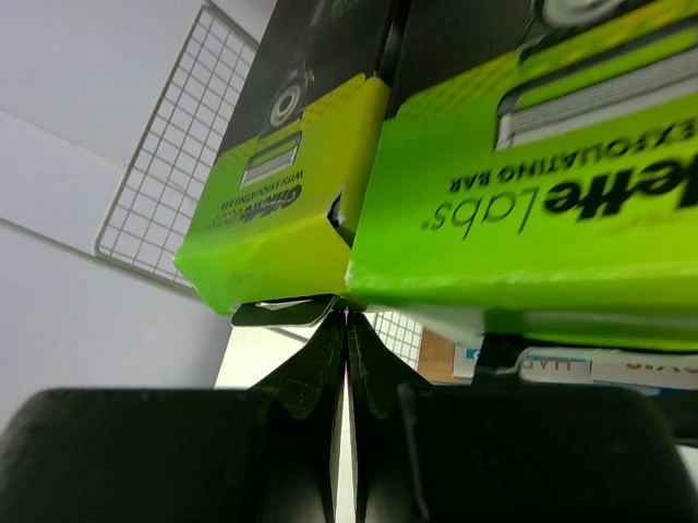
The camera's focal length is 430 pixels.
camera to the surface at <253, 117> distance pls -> Roughly 16.6 cm
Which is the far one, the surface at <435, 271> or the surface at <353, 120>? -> The surface at <353, 120>
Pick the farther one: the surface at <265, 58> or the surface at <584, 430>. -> The surface at <265, 58>
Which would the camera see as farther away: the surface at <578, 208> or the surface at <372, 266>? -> The surface at <372, 266>
